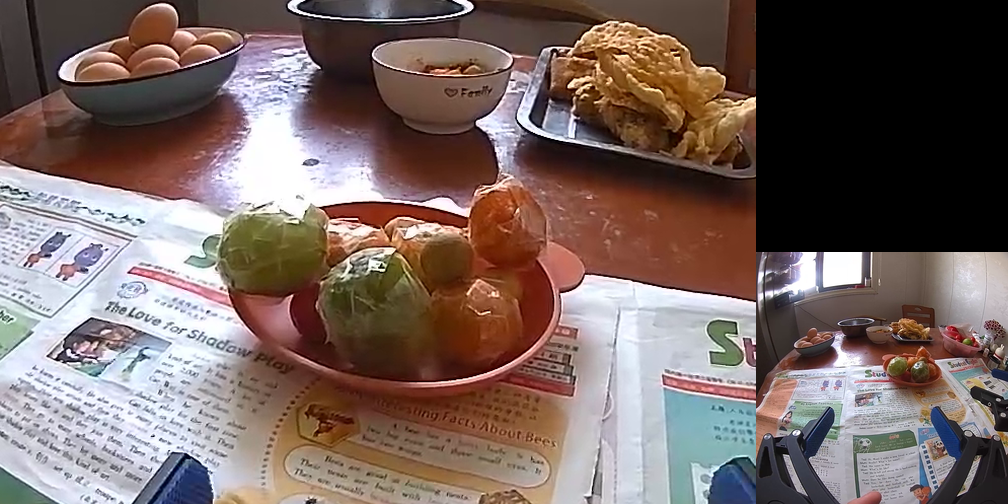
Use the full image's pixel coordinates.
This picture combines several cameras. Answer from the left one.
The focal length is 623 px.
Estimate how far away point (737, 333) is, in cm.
30.2
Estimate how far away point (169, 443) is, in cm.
22.8
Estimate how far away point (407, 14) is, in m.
0.647
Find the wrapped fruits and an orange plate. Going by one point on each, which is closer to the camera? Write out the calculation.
Wrapped fruits: pixel (381, 308), depth: about 23.5 cm
Orange plate: pixel (538, 323), depth: about 27.4 cm
Comparison: 23.5 < 27.4
Closer to the camera: wrapped fruits
